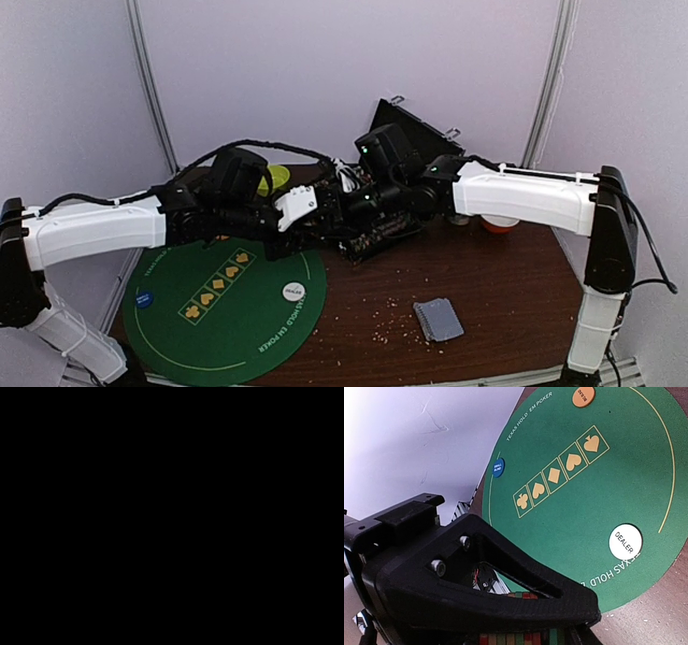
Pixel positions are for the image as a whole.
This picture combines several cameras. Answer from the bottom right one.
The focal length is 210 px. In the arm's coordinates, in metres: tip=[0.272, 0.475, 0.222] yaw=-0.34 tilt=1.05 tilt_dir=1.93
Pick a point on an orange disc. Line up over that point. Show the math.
Orange disc: pixel (584, 395)
Where the gripper would land: (523, 613)
Error right in the picture ~ -0.036 m, after correcting for the viewing angle (in raw pixels, the point is right of the landing spot)
Error up in the picture ~ 0.311 m
Picture right, in the arm's axes = (cos(yaw), sin(yaw)) = (cos(-0.34), sin(-0.34)) = (0.943, -0.333)
Picture up, in the arm's axes = (-sin(yaw), cos(yaw)) = (0.333, 0.943)
Move = error right * picture right + error up * picture up = -0.036 * (0.943, -0.333) + 0.311 * (0.333, 0.943) = (0.070, 0.305) m
Target = tip + move = (0.272, 0.475) + (0.070, 0.305) = (0.342, 0.780) m
Length of the move = sqrt(0.070**2 + 0.305**2) = 0.313 m
Lined up before the move (within 0.02 m)? 0.313 >= 0.02, so no
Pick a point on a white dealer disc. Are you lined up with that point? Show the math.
White dealer disc: pixel (625, 542)
Where the gripper would land: (523, 613)
Error right in the picture ~ -0.020 m, after correcting for the viewing angle (in raw pixels, the point is right of the landing spot)
Error up in the picture ~ 0.047 m
Picture right, in the arm's axes = (cos(yaw), sin(yaw)) = (cos(-0.34), sin(-0.34)) = (0.943, -0.333)
Picture up, in the arm's axes = (-sin(yaw), cos(yaw)) = (0.333, 0.943)
Move = error right * picture right + error up * picture up = -0.020 * (0.943, -0.333) + 0.047 * (0.333, 0.943) = (-0.003, 0.051) m
Target = tip + move = (0.272, 0.475) + (-0.003, 0.051) = (0.269, 0.526) m
Length of the move = sqrt((-0.003)**2 + 0.051**2) = 0.051 m
Lined up (within 0.02 m)? 0.051 >= 0.02, so no
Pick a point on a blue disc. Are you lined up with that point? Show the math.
Blue disc: pixel (497, 467)
Where the gripper would land: (523, 613)
Error right in the picture ~ -0.302 m
Error up in the picture ~ 0.264 m
Picture right, in the arm's axes = (cos(yaw), sin(yaw)) = (cos(-0.34), sin(-0.34)) = (0.943, -0.333)
Picture up, in the arm's axes = (-sin(yaw), cos(yaw)) = (0.333, 0.943)
Move = error right * picture right + error up * picture up = -0.302 * (0.943, -0.333) + 0.264 * (0.333, 0.943) = (-0.197, 0.350) m
Target = tip + move = (0.272, 0.475) + (-0.197, 0.350) = (0.075, 0.825) m
Length of the move = sqrt((-0.197)**2 + 0.350**2) = 0.402 m
Lined up (within 0.02 m)? 0.402 >= 0.02, so no
